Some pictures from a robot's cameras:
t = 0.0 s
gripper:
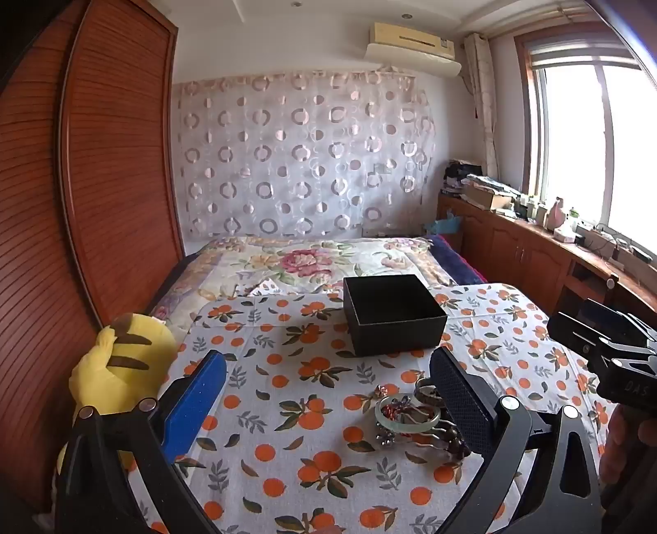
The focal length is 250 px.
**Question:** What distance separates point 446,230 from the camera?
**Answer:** 1.86 meters

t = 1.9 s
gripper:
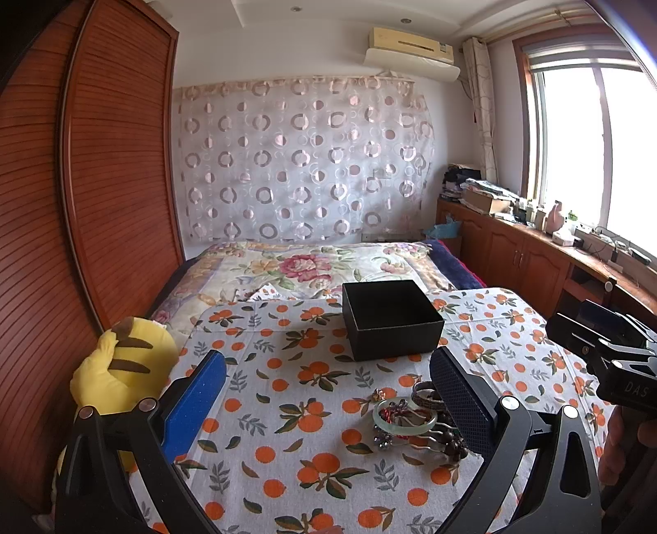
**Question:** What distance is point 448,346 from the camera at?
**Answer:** 0.35 meters

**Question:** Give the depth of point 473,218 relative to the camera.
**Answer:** 1.72 meters

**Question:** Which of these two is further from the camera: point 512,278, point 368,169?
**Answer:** Point 368,169

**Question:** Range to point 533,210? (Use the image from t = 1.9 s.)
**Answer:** 1.36 meters

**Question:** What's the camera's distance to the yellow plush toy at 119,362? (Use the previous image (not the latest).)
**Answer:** 0.37 meters

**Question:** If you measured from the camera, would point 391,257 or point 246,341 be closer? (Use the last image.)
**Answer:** Point 246,341

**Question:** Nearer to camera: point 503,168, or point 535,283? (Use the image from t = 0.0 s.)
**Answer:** Point 535,283

